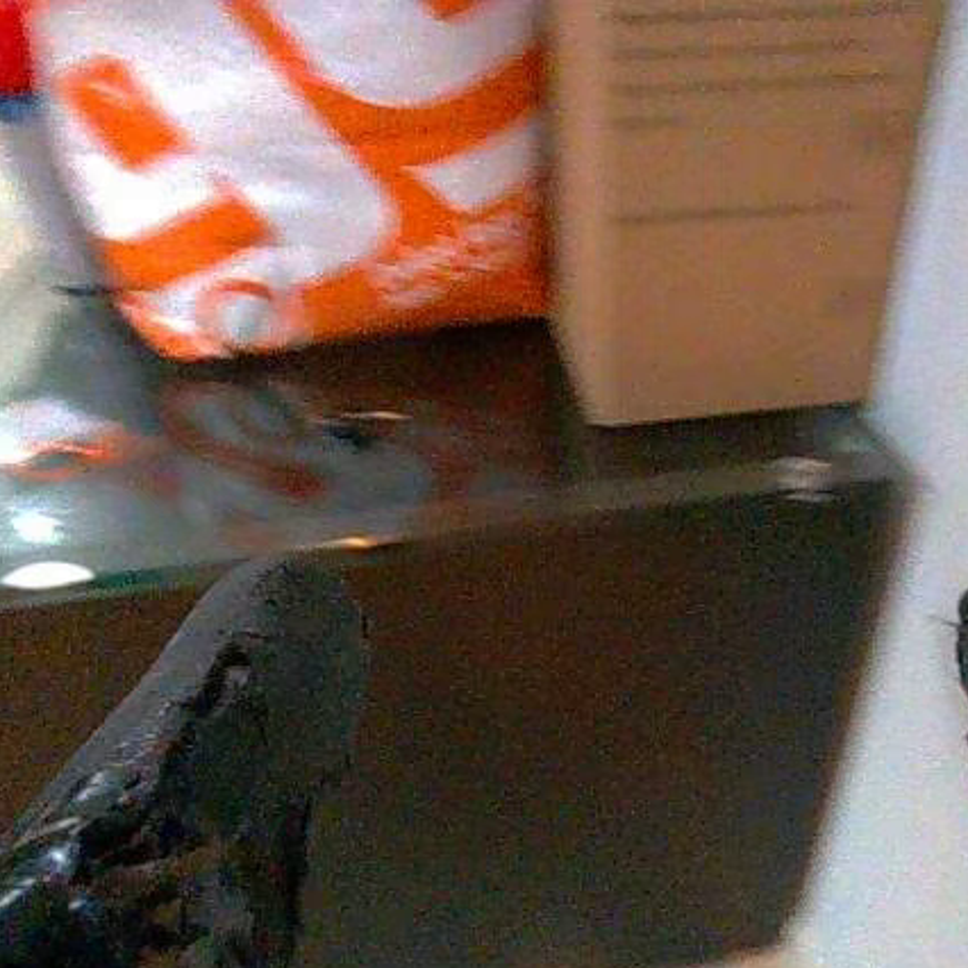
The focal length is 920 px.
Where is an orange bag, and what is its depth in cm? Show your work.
Position in the image: (294, 171)
Opposite edges: (65, 180), (537, 171)
Size in the image = sqrt((537 - 65)^2 + (180 - 171)^2) = 472 px
Real size ≈ 28.9 cm
Distance from the camera = focal length * real size / size in the image = 920 * 28.9 / 472 = 56.3 cm
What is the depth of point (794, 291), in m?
0.479
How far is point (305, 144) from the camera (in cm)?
51.0
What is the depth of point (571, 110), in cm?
47.0
